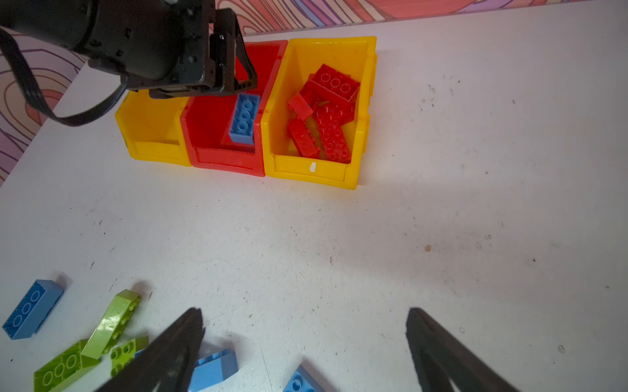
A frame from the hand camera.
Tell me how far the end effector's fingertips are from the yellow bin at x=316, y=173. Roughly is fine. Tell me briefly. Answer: Approximately 194 mm.
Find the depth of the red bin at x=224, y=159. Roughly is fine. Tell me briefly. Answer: Close to 306 mm.
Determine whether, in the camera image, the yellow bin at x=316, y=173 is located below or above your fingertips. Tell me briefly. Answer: The yellow bin at x=316, y=173 appears above the fingertips in the camera image.
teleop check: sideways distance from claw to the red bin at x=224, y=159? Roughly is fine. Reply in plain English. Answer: Roughly 104 mm to the left for the red bin at x=224, y=159.
